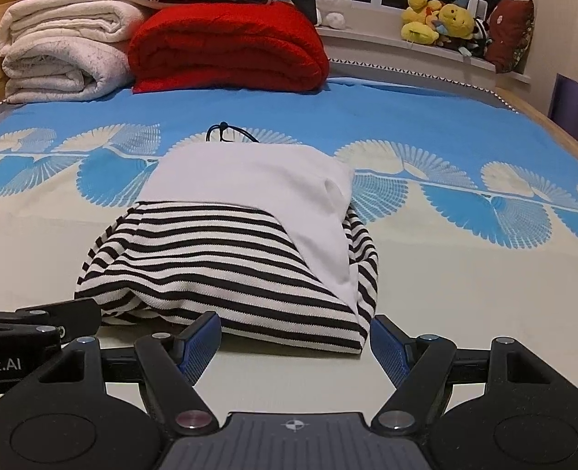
The estimated depth of point (90,123) from the camera is 726 mm.
The distance from the camera to point (438,323) is 326 mm.
Measured point to point, point (90,123) and point (552,238) are 1025 mm apart.
The estimated depth of point (337,335) from the camera is 288 mm.
In the depth comparison of point (539,237) and point (473,6), the closer one is point (539,237).
The depth of point (465,13) is 1153 mm.
